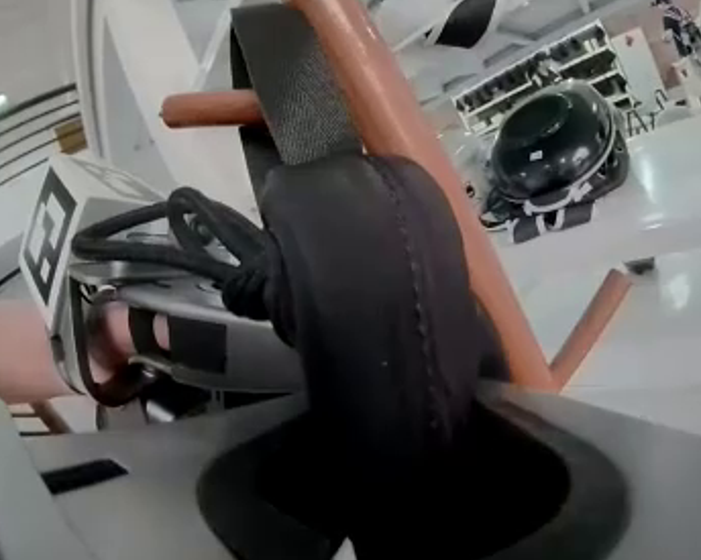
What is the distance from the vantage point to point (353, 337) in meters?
0.084

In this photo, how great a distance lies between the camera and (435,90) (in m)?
0.962

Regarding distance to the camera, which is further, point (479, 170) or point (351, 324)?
point (479, 170)

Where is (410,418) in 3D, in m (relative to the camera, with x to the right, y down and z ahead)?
(0.016, 0.040, 0.085)

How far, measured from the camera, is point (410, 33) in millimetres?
346

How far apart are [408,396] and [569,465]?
1.73 inches

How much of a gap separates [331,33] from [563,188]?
1.866 ft

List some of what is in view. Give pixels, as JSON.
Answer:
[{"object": "grey webbing strap", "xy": [292, 86]}]

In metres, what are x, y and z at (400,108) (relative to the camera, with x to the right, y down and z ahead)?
(0.019, -0.072, 0.117)

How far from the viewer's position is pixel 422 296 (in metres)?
0.084

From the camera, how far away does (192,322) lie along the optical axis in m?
0.116

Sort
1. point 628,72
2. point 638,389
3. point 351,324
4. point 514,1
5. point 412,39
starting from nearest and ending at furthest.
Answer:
point 351,324 < point 514,1 < point 412,39 < point 638,389 < point 628,72

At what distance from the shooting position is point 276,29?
10.8 cm

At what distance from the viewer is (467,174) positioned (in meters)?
0.756

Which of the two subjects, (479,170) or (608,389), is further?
(479,170)

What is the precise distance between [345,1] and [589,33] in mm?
5807

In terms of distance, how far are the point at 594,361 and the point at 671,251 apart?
1.497 ft

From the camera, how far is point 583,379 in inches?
25.82
